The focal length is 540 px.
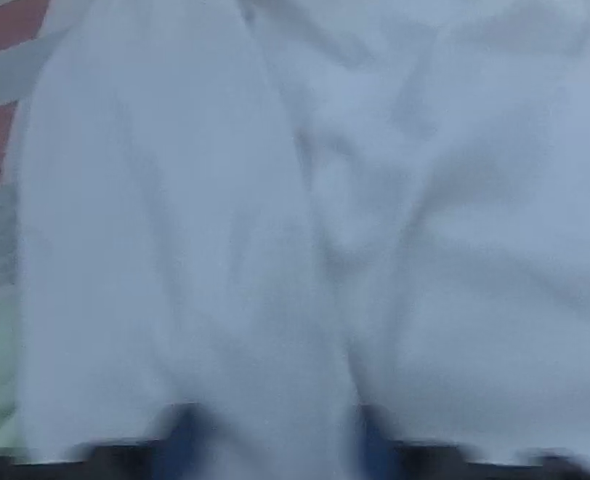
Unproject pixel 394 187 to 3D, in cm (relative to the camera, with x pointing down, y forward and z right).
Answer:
(-2.1, 21.1, 3.9)

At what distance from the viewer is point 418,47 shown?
254mm

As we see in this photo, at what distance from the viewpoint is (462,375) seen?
16.4cm

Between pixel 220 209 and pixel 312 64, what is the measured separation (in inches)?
3.96

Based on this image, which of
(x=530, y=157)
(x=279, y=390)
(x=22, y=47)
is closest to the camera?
(x=279, y=390)

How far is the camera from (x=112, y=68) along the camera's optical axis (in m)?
0.271

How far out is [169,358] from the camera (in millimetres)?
171

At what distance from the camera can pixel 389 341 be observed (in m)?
0.171

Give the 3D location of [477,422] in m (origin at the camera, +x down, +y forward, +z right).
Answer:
(0.056, 0.158, 0.059)

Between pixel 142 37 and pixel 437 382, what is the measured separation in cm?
23.5

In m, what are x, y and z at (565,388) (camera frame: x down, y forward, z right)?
(0.047, 0.160, 0.091)

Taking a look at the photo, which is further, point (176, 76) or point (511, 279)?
point (176, 76)

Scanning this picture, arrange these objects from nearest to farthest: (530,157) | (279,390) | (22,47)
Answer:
(279,390) < (530,157) < (22,47)

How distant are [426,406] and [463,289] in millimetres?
42

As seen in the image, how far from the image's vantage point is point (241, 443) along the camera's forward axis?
0.509 feet

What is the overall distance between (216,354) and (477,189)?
0.394ft

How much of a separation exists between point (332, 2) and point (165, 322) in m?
0.197

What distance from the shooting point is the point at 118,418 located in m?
0.162

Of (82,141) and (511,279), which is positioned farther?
(82,141)

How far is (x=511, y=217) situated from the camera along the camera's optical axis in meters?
0.200

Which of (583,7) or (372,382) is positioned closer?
(372,382)

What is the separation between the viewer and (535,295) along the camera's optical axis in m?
0.181

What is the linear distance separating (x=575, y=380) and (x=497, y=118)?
11.7 cm
